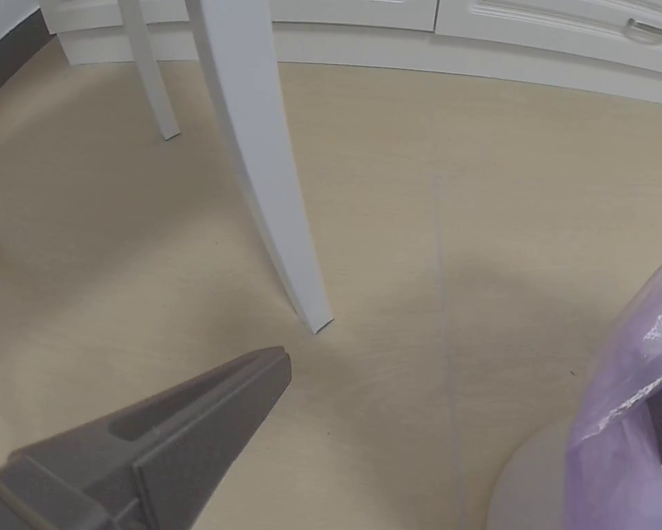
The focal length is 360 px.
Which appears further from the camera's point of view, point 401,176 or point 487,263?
point 401,176

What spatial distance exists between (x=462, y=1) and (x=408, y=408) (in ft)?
1.843

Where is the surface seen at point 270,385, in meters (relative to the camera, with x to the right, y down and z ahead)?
(-0.017, 0.033, 0.100)

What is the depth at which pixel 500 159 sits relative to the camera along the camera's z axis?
447 millimetres

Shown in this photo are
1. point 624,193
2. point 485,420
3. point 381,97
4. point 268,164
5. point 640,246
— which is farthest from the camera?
point 381,97

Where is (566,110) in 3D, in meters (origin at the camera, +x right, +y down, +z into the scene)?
(0.406, -0.264, 0.490)

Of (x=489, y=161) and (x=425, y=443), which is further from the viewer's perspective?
(x=489, y=161)

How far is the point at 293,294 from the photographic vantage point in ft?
0.961

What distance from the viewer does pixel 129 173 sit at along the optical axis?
1.615 feet

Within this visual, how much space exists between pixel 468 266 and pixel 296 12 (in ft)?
1.587

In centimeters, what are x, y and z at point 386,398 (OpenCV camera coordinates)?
(4.5, 12.1, 32.2)

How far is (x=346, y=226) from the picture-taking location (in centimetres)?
41.7

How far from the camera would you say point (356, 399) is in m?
0.325

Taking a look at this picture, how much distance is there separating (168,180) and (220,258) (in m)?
0.155

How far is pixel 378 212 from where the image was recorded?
42.2 cm

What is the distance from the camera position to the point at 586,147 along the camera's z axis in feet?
1.447

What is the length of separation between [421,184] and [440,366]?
0.228 metres

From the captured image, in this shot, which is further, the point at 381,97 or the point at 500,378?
the point at 381,97

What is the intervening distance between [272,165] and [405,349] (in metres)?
0.234

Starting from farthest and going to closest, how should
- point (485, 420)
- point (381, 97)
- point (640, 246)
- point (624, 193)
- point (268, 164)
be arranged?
point (381, 97)
point (624, 193)
point (640, 246)
point (485, 420)
point (268, 164)

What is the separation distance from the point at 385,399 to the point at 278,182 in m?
0.227

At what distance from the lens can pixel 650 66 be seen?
41.4 cm

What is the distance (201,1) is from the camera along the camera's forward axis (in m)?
0.098
